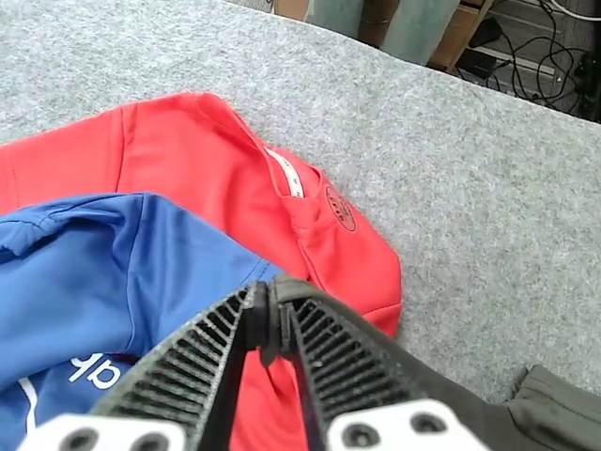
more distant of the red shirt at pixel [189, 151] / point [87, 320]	The red shirt at pixel [189, 151]
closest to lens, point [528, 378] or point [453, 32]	Point [528, 378]
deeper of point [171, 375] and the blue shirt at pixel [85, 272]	The blue shirt at pixel [85, 272]
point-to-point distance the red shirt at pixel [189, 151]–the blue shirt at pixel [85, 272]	104 mm
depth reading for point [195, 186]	279 mm
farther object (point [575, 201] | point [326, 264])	Point [575, 201]
